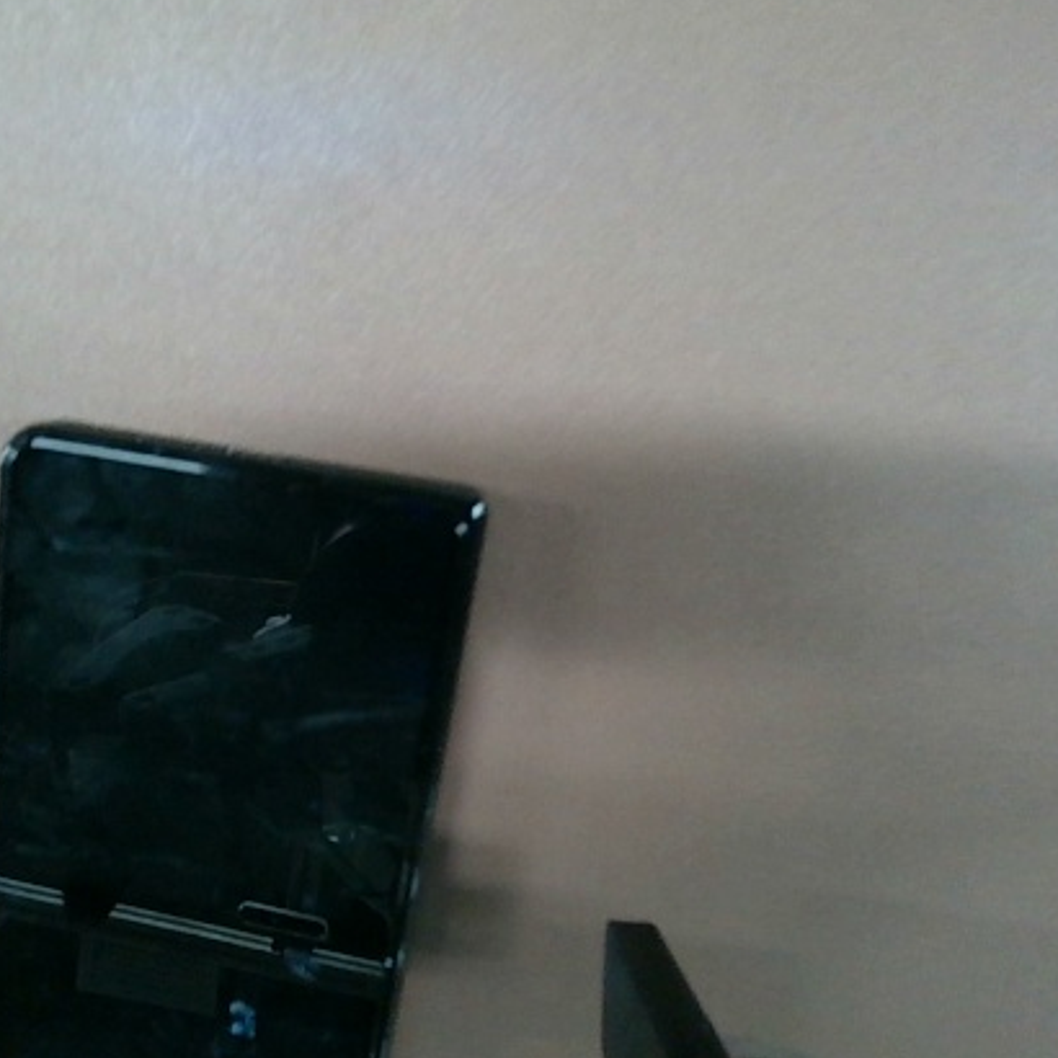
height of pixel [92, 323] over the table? 0.0 inches.
